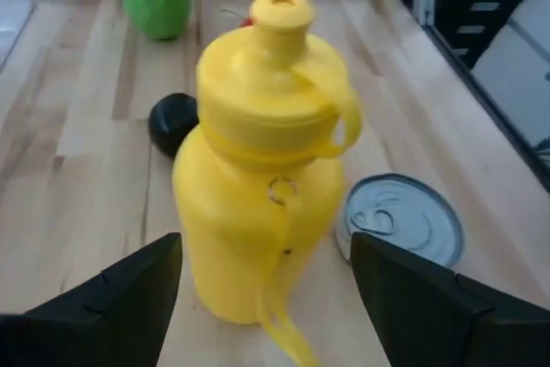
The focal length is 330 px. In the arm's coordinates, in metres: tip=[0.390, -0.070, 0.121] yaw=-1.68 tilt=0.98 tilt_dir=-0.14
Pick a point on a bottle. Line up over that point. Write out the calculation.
Bottle: at (257, 194)
Where the gripper would land: (245, 336)
Offset right in the image ≈ -0.004 m
Offset up in the image ≈ 0.017 m
Image right, in the arm's axes = (cos(yaw), sin(yaw)) = (cos(-1.68), sin(-1.68)) = (-0.109, -0.994)
Image up, in the arm's axes = (-sin(yaw), cos(yaw)) = (0.994, -0.109)
Move = offset right · image right + offset up · image up = -0.004 · (-0.109, -0.994) + 0.017 · (0.994, -0.109) = (0.017, 0.002) m
Goal = tip + move = (0.390, -0.070) + (0.017, 0.002) = (0.407, -0.068) m
Distance to move = √(0.017² + 0.002²) = 0.017 m
Already lined up (within 0.02 m)? 0.017 < 0.02, so yes
